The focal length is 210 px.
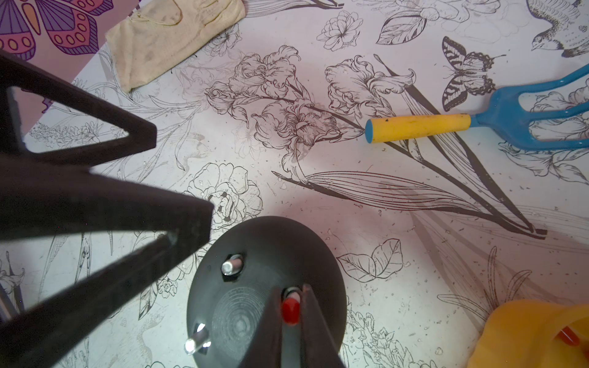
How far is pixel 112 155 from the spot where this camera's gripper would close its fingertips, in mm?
129

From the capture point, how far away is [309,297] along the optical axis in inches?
3.33

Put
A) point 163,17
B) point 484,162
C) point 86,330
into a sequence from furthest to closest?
1. point 163,17
2. point 484,162
3. point 86,330

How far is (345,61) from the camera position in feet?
0.90

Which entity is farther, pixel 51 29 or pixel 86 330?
pixel 51 29

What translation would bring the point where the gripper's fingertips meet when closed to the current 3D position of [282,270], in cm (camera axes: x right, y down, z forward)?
(-0.4, -0.2, 2.5)

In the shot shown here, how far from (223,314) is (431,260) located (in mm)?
199

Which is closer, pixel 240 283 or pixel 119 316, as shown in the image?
pixel 240 283

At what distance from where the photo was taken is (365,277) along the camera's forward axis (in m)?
0.21

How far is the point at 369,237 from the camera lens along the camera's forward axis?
0.22 meters

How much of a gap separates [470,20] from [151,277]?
39.8 centimetres

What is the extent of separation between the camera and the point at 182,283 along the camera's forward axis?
0.24 m

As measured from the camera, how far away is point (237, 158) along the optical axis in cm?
26.6

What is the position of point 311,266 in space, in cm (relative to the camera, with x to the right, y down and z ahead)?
(1.4, 5.0, 12.8)

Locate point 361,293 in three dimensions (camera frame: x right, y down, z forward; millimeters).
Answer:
(73, 106, 208)

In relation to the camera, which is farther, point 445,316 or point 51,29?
point 51,29

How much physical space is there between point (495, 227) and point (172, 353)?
13.97 inches

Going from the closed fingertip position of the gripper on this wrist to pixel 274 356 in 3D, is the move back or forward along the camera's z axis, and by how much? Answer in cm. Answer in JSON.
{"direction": "back", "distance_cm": 3.5}

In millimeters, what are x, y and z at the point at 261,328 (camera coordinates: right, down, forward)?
(-9, 46, 69)

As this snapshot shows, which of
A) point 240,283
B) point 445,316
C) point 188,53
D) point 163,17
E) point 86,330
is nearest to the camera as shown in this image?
point 86,330

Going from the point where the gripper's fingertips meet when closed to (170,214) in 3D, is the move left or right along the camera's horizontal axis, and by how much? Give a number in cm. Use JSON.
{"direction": "left", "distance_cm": 3.4}

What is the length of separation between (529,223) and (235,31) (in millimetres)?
419

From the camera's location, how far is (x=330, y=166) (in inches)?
9.62

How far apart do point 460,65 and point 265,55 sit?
0.25m

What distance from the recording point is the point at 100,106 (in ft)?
0.37

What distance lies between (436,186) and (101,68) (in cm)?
52.0

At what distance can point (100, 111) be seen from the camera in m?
0.11
